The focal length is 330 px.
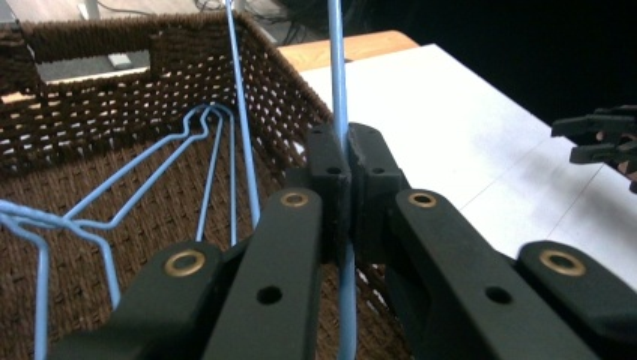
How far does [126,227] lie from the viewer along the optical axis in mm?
266

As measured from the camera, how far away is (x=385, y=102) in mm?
506

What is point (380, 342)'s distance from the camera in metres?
0.261

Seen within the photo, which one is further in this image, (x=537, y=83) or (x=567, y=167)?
(x=537, y=83)

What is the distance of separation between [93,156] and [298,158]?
189 millimetres

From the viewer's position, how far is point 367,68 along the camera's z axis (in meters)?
0.564

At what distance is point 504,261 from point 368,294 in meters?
0.239

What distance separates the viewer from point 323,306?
26.8 cm

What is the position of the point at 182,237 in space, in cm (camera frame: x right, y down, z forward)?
(-11.4, 4.8, 27.3)

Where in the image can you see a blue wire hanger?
(337, 66)

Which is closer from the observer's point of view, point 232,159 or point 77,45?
point 77,45

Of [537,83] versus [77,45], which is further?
[537,83]

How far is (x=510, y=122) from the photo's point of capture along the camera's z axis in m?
0.575

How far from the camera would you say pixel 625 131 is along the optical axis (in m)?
0.423

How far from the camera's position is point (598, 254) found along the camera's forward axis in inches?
16.24

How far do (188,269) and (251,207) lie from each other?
0.245 meters

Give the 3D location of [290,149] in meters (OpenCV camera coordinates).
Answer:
(-0.026, -0.029, 0.308)

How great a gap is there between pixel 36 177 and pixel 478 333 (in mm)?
345
